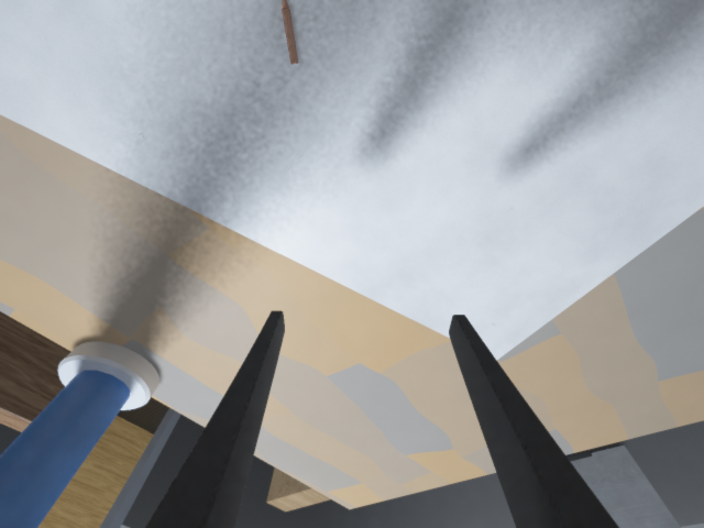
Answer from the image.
What's the distance to the spot at pixel (374, 9) from the camera position?
1: 0.224 m
2: 0.154 m
2
Which one's further back, the spot at pixel (607, 54) or the spot at pixel (169, 173)?
1: the spot at pixel (169, 173)
2: the spot at pixel (607, 54)
1
what is distance between the spot at pixel (387, 106) and the spot at pixel (252, 257)
1: 0.148 m
2: 0.098 m
1
Camera distance of the spot at pixel (387, 106)?
1: 0.178 m
2: 0.669 m
3: 0.430 m
4: 0.276 m
1
What is the depth value of the spot at pixel (123, 233)?
1: 0.233 m
2: 0.349 m
1
What's the 3D distance the spot at pixel (394, 421) to the spot at pixel (607, 54)?
1: 0.371 m
2: 0.703 m
3: 2.518 m
4: 1.330 m
1
Report the depth value at the spot at pixel (394, 421).
1: 1.468 m
2: 0.359 m
3: 0.726 m
2
